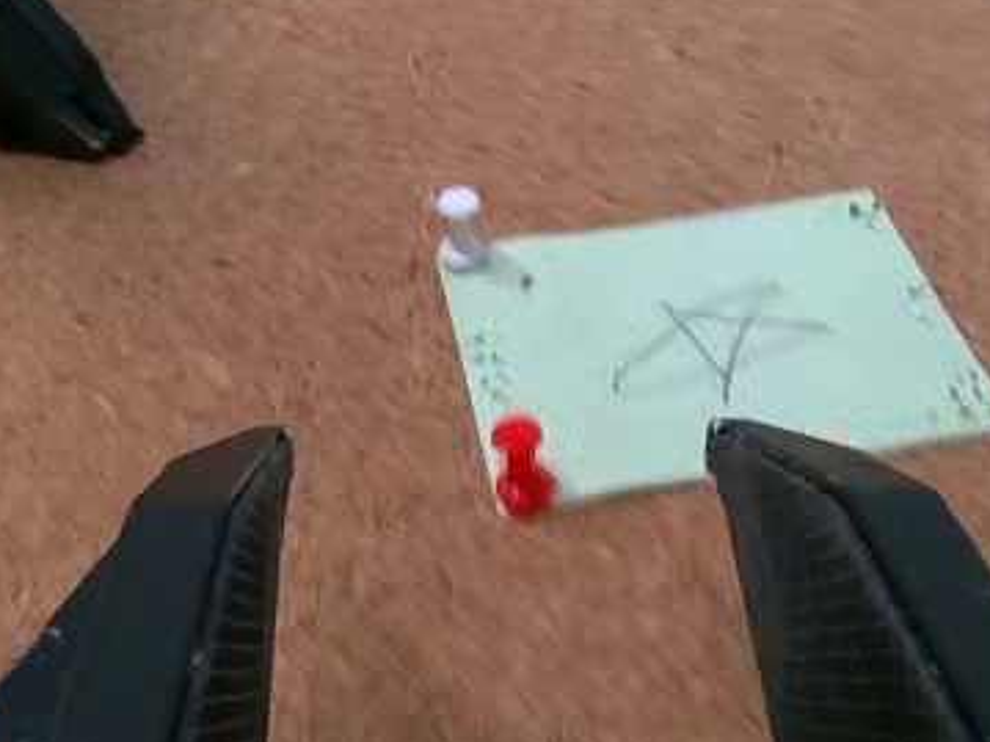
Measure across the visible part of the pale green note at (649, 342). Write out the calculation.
True span ≈ 7.6 cm
Edge pixels: (464, 374), (935, 295)
Apparent span = √((935 - 464)² + (374 - 295)²) = 478 px
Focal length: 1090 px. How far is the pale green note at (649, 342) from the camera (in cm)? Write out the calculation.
Distance from the camera = focal length · true span / apparent span = 1090 · 7.6 / 478 = 17.3 cm
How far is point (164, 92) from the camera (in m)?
0.21
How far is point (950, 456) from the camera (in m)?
0.15
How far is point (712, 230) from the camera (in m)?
0.18
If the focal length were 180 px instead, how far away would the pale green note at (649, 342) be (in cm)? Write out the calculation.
Distance from the camera = focal length · true span / apparent span = 180 · 7.6 / 478 = 2.9 cm
